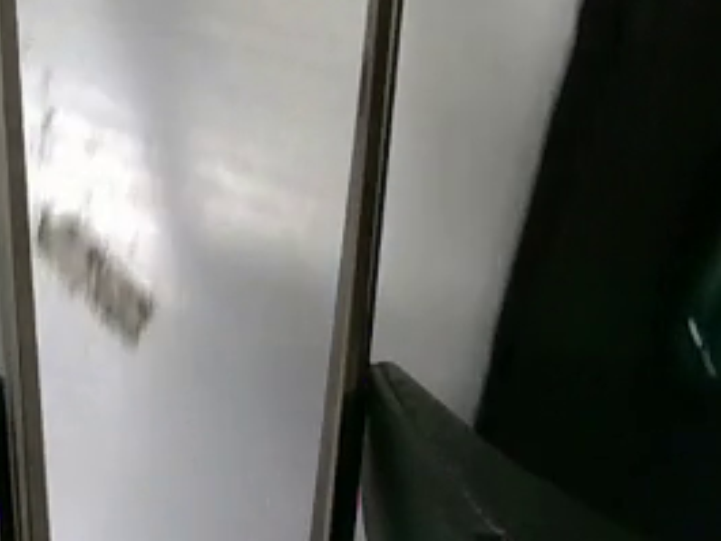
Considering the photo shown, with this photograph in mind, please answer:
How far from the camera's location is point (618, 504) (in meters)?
0.201

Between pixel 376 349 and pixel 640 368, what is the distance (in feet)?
0.159

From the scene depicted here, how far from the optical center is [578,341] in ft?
0.658

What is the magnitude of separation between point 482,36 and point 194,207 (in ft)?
0.212

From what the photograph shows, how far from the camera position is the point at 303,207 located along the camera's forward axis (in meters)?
0.210

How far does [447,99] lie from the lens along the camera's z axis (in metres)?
0.208

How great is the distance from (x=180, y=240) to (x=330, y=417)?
0.150 ft

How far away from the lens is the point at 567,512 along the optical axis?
0.096 meters

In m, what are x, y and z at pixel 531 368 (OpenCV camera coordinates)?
(0.031, 0.018, 0.202)

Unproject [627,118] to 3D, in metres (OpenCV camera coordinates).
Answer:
(0.047, -0.028, 0.199)

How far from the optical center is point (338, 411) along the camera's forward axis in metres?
0.207

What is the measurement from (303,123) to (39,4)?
0.194ft

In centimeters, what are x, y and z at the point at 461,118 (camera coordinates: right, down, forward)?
(1.9, -2.9, 20.9)

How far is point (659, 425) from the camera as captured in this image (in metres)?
0.200

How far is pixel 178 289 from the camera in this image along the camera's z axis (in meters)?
0.212

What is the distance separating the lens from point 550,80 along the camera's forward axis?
207 millimetres

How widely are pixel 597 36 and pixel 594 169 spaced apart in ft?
0.080

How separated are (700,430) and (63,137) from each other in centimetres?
13.2
